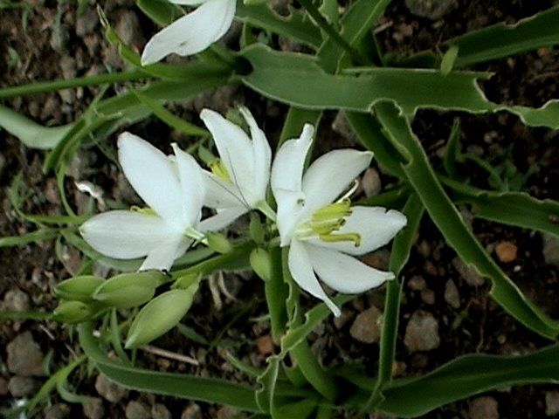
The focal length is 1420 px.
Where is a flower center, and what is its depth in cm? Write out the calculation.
Pixel: (329, 223)
Edges: (297, 230), (350, 214)
Size in pixels = √((350 - 297)² + (230 - 214)²) = 55 px
True size ≈ 1.1 cm
Distance = focal length · true size / size in pixels = 1420 · 1.1 / 55 = 28.4 cm
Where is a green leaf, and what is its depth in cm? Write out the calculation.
Pixel: (168, 379)
Edges: (84, 351), (258, 408)
Size in pixels = √((258 - 84)² + (408 - 351)²) = 183 px
True size ≈ 4.3 cm
Distance = focal length · true size / size in pixels = 1420 · 4.3 / 183 = 33.4 cm
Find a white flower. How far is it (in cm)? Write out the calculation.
Pixel: (327, 221)
Edges: (303, 128), (354, 292)
Size in pixels = √((354 - 303)² + (292 - 128)²) = 172 px
True size ≈ 3.4 cm
Distance = focal length · true size / size in pixels = 1420 · 3.4 / 172 = 28.1 cm
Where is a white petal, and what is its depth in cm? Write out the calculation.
Pixel: (368, 230)
Edges: (314, 243), (404, 216)
Size in pixels = √((404 - 314)² + (243 - 216)²) = 94 px
True size ≈ 1.9 cm
Distance = focal length · true size / size in pixels = 1420 · 1.9 / 94 = 28.7 cm
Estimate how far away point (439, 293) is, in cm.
36.9
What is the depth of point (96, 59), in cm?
41.6
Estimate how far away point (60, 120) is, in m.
0.418
